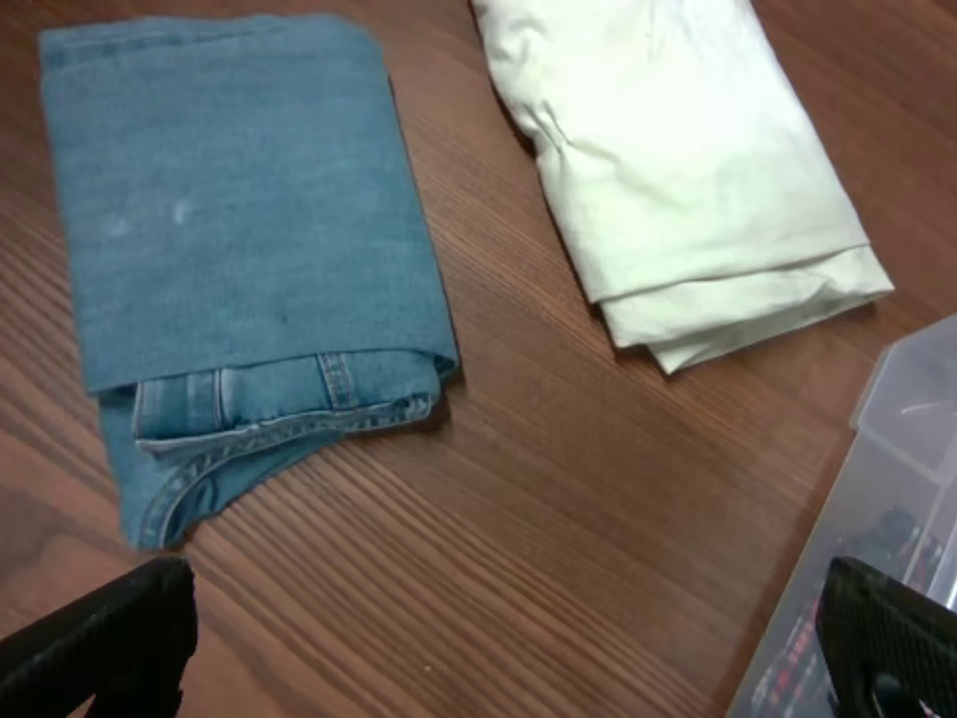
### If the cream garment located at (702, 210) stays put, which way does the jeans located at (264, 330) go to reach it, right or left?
right

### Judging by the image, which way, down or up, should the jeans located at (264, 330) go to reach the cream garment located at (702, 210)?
up

